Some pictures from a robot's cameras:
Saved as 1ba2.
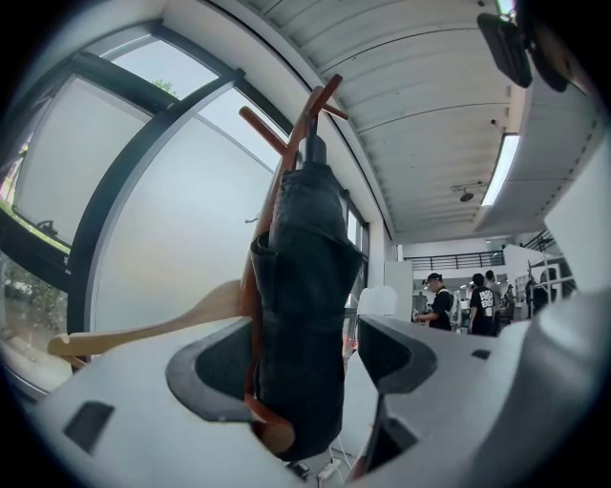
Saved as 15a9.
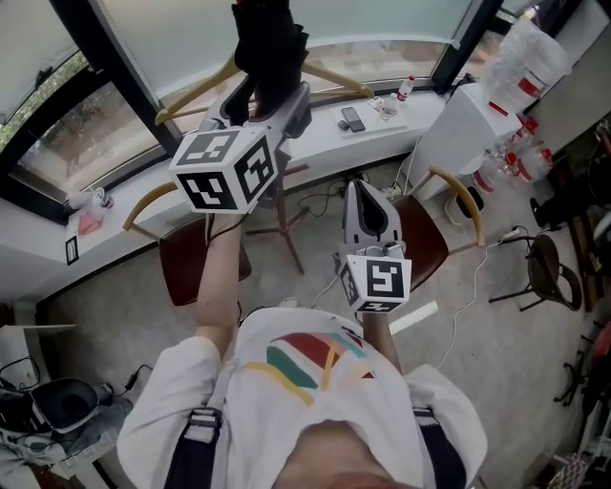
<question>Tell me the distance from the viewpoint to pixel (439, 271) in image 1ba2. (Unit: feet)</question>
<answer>16.7 feet</answer>
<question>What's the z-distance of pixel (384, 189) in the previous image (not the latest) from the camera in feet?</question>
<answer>6.6 feet</answer>
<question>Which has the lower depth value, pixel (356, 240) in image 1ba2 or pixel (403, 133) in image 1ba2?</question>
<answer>Pixel (403, 133) in image 1ba2</answer>
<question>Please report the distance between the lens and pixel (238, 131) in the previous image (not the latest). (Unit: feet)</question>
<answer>2.5 feet</answer>
